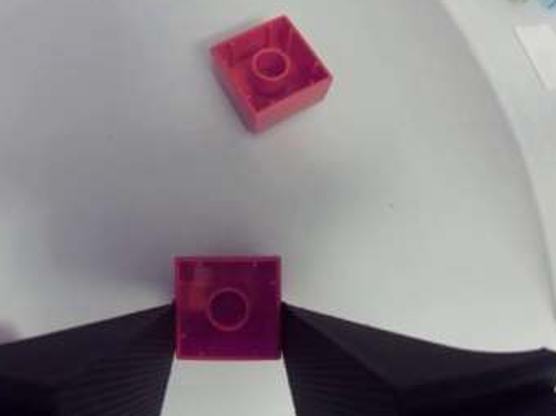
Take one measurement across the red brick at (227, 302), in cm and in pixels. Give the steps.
True span: about 3.0 cm
Opposite edges: (227, 257), (227, 359)
Span in pixels = 359 - 257 = 102 px
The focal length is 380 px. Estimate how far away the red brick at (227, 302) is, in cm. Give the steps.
Depth = focal length * true span / span in pixels = 380 * 3.0 / 102 = 11.2 cm
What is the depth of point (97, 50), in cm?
14.9
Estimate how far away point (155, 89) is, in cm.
14.5
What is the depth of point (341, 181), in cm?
13.8
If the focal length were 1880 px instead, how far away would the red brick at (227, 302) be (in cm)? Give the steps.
Depth = focal length * true span / span in pixels = 1880 * 3.0 / 102 = 55.3 cm
